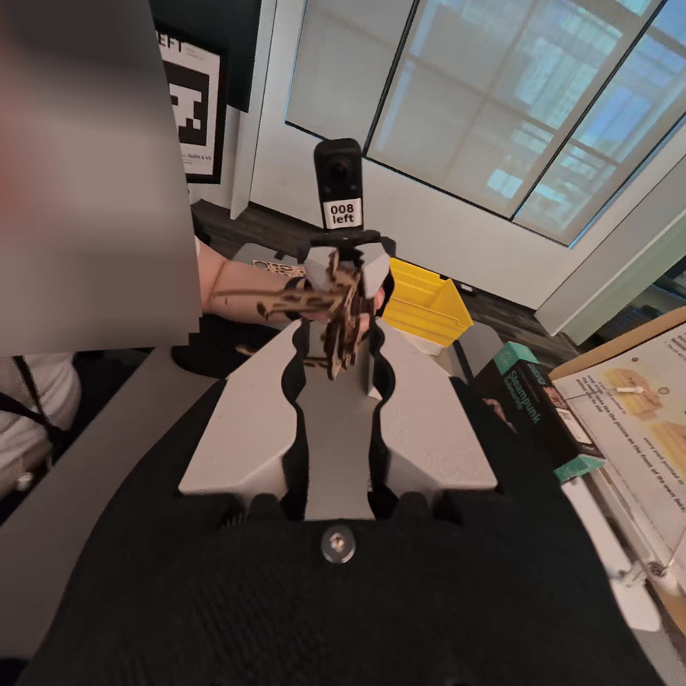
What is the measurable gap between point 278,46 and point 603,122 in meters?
2.580

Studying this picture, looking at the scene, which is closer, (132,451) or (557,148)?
(132,451)

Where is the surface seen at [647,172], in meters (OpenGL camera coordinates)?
(2.574, 1.437, -2.430)

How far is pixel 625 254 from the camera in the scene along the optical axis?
2559 mm

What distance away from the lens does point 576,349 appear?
9.810 feet

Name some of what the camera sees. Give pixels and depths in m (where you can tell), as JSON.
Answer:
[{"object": "printed board", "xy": [631, 408], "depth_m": 0.361}, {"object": "yellow bin", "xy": [427, 301]}, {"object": "model", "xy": [289, 298], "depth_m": 0.149}]

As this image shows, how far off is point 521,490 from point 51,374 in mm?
521

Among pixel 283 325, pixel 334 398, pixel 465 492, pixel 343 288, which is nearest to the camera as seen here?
pixel 465 492

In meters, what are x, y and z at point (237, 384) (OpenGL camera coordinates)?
(-0.034, -0.013, -0.091)

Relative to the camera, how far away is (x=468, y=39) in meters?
2.059

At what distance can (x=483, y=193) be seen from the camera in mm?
2649

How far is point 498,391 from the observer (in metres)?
0.440

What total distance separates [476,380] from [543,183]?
3.006 m

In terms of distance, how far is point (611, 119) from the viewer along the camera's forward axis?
228.9 cm

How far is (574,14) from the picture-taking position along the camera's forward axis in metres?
1.958

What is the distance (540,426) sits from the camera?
1.179ft

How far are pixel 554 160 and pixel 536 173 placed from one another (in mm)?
149

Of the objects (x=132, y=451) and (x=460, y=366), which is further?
(x=460, y=366)
